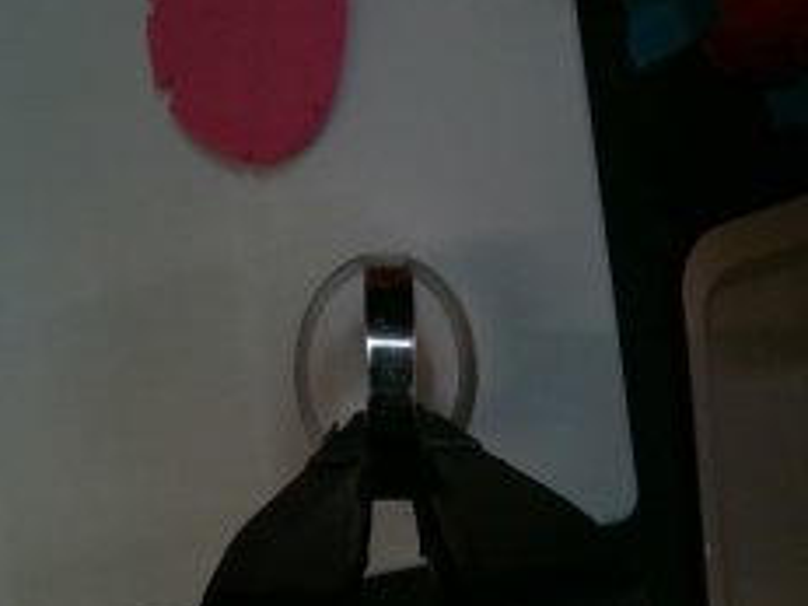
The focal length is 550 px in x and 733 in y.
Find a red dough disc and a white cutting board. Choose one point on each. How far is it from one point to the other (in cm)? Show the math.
Red dough disc: at (246, 26), depth ≈ 22.2 cm
White cutting board: at (124, 306), depth ≈ 23.5 cm
Offset in the image plane ≈ 10.1 cm
Depth offset = 23.5 - 22.2 = 1.3 cm
Distance = √(offset in the image plane² + depth offset²) = √(10.1² + 1.3²) = 10.2 cm
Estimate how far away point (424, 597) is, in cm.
24.0
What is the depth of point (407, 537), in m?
0.236
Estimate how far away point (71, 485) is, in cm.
24.0
